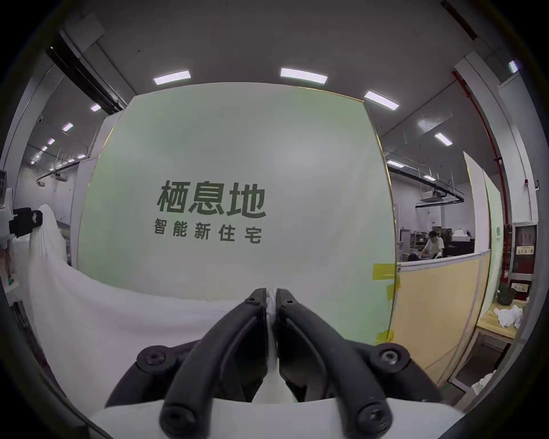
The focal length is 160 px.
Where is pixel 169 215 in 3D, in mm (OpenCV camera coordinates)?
(-280, -12, 376)

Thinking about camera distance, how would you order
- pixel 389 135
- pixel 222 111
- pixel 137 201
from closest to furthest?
1. pixel 137 201
2. pixel 222 111
3. pixel 389 135

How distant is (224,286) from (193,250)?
118mm

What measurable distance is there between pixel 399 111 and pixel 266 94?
5197mm

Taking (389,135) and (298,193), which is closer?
(298,193)

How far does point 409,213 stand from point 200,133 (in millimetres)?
8712

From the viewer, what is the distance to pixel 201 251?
1.207 ft

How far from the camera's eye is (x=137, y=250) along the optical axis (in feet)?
1.125

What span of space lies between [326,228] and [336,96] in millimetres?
581

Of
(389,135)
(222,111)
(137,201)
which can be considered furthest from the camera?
(389,135)

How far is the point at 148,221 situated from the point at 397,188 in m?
8.479

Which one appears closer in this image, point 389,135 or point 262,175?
point 262,175

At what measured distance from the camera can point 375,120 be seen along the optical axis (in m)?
3.724

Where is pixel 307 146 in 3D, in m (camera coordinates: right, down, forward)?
(0.102, -0.226, 0.458)

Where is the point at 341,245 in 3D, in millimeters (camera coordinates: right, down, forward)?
(178, 67, 406)

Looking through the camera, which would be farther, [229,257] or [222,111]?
[222,111]

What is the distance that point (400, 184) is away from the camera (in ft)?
20.235

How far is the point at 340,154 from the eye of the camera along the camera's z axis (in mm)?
465

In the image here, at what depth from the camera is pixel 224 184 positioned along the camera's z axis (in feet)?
1.341

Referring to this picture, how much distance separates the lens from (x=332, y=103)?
516 mm

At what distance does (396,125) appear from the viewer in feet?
11.817

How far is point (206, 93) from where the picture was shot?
0.471 m

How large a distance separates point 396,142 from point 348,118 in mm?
5857
